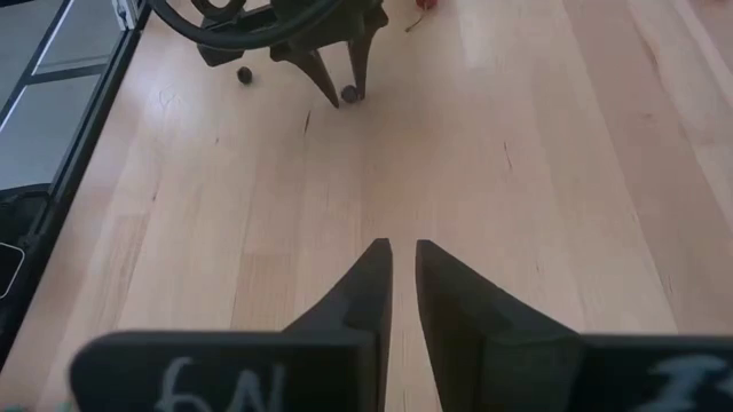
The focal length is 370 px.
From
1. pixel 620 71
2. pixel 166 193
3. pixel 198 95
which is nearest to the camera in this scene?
pixel 620 71

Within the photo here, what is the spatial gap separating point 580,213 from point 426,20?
23.8 centimetres

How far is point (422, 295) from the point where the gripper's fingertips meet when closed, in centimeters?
1.5

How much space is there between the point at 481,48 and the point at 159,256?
0.33m

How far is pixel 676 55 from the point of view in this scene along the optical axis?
0.960ft

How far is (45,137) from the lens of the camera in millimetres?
1497

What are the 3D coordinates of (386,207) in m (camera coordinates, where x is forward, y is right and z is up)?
(0.282, 0.015, -0.003)

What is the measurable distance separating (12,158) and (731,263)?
208.6 cm

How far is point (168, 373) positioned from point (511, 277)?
0.781 feet

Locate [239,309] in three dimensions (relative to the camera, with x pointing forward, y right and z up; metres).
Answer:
(0.267, -0.091, -0.076)

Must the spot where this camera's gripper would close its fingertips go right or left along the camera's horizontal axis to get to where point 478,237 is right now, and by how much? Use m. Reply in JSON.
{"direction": "right", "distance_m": 0.067}

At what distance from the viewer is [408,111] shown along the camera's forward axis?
1.050ft

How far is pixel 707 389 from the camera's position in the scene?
0.04m

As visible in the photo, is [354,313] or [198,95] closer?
[354,313]

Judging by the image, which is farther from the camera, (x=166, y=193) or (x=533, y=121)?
(x=166, y=193)

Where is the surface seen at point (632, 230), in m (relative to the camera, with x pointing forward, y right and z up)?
(0.240, 0.174, -0.017)

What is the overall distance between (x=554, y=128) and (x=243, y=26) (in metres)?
0.24

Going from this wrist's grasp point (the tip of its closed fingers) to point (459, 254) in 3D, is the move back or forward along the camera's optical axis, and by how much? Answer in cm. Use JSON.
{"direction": "forward", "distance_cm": 14.6}

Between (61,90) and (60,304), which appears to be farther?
(61,90)

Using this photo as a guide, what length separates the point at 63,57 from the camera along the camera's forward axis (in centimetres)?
176.7

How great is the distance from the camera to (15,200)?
13.60 inches

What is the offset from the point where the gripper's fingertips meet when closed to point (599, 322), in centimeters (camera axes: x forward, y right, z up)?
(11.1, 12.9, -5.2)

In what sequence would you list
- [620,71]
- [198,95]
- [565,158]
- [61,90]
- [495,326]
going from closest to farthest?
1. [495,326]
2. [565,158]
3. [620,71]
4. [198,95]
5. [61,90]

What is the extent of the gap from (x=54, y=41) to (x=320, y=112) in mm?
2268

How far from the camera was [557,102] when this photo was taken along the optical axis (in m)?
0.29

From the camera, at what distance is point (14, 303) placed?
0.30 m

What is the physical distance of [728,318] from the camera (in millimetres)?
208
